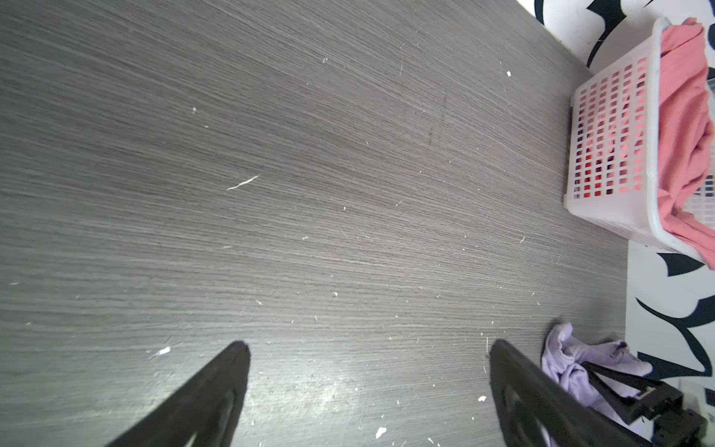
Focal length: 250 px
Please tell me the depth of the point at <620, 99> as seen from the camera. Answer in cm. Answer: 32.2 centimeters
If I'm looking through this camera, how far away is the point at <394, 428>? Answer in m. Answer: 0.239 meters
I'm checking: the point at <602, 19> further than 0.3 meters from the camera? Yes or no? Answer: yes
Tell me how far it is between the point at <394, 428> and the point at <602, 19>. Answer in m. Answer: 0.611 meters
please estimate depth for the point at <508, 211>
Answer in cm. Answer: 32.6 centimeters
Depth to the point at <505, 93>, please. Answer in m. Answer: 0.334 meters
